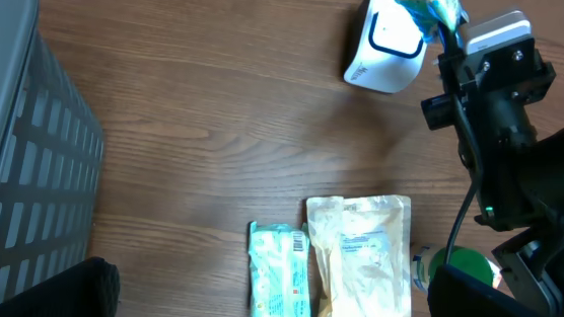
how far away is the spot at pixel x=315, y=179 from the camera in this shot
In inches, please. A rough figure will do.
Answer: Approx. 18 inches
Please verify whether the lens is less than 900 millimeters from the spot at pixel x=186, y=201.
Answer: Yes
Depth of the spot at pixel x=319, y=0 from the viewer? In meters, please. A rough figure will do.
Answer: Approx. 0.49 meters
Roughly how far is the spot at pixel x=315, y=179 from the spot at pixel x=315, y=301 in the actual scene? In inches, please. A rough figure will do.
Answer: Approx. 6 inches
